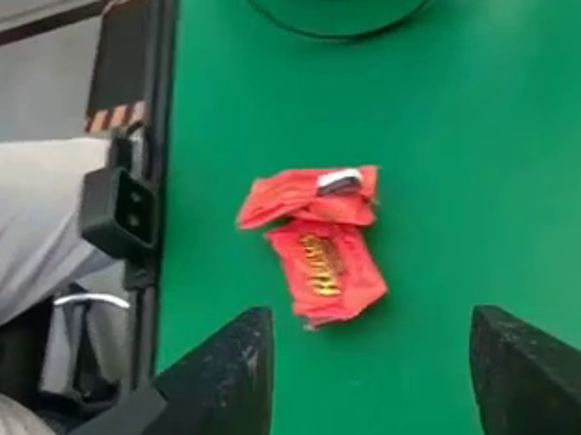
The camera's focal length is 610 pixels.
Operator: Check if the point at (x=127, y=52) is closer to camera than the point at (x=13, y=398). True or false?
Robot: False.
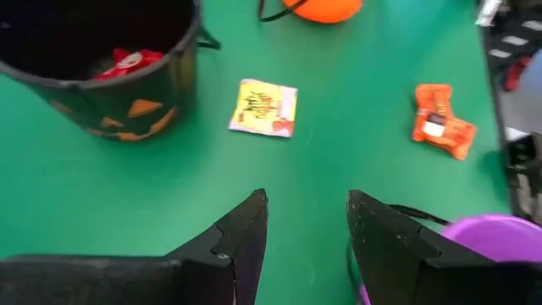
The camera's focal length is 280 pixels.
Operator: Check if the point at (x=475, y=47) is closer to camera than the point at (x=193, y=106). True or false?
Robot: False.
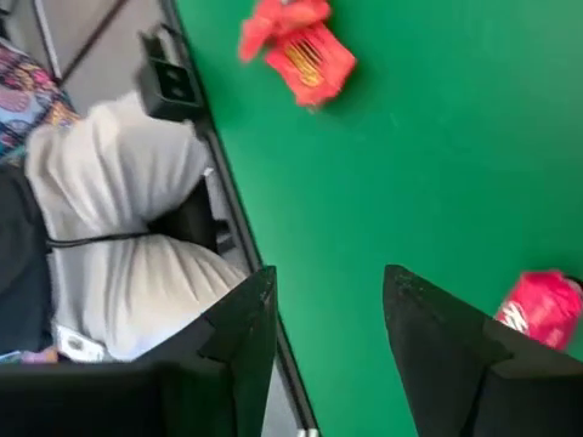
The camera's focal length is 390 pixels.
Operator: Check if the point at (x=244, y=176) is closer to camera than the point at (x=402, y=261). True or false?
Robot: False.
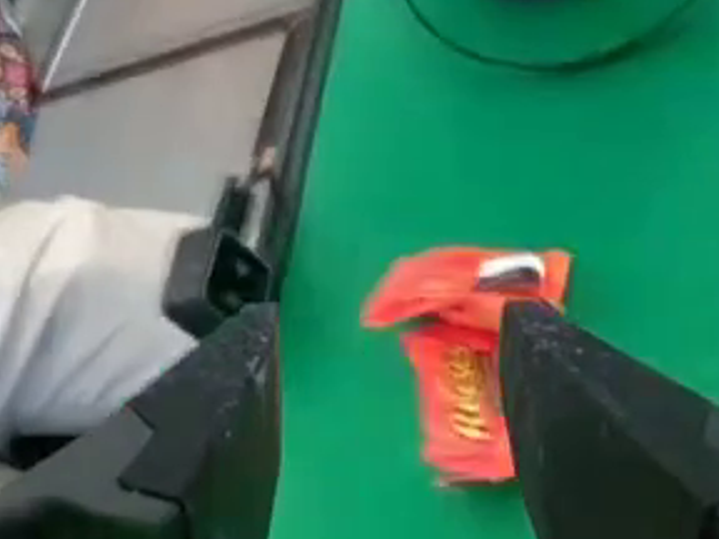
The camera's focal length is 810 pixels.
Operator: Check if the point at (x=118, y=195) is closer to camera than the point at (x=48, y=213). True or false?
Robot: False.
